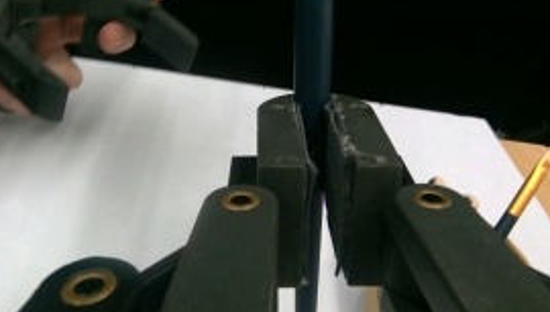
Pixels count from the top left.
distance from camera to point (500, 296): 2.1 inches
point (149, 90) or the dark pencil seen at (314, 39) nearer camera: The dark pencil seen at (314, 39)
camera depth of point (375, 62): 43.5 inches
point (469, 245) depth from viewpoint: 2.5 inches
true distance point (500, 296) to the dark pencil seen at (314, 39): 2.7 inches
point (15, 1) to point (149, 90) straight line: 6.8 inches
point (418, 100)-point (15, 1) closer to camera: Point (15, 1)
